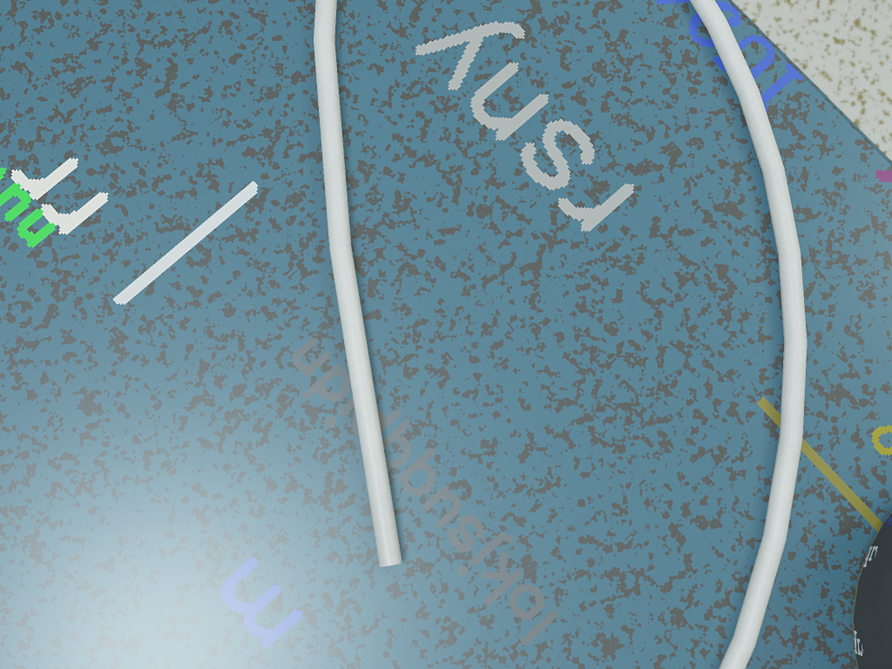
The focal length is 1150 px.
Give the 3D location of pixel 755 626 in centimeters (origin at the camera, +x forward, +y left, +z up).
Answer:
(25.8, -6.9, -6.5)

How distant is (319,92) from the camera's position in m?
0.279

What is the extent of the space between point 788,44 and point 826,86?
0.061 metres

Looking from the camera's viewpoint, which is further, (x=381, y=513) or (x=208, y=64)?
(x=208, y=64)

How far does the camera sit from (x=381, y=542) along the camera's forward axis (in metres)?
0.261

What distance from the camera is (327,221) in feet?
0.902

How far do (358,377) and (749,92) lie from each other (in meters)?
0.116

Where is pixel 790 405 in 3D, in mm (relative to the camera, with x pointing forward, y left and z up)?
(267, -80, -16)

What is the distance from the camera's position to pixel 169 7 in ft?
0.942

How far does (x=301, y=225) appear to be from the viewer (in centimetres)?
27.8

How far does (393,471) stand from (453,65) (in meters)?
0.101

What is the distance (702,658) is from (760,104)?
131 mm

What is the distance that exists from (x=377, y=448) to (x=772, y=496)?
0.299ft

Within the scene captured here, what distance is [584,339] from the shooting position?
0.274m

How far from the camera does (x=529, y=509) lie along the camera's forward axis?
0.267 meters

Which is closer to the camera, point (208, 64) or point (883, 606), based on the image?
point (883, 606)

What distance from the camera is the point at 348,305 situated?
27.0cm

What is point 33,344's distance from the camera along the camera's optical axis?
0.896ft

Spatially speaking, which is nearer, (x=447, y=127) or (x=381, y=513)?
(x=381, y=513)

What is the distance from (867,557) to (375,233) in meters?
0.136

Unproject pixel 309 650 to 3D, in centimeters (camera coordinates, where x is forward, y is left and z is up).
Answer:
(26.2, 3.1, -7.2)
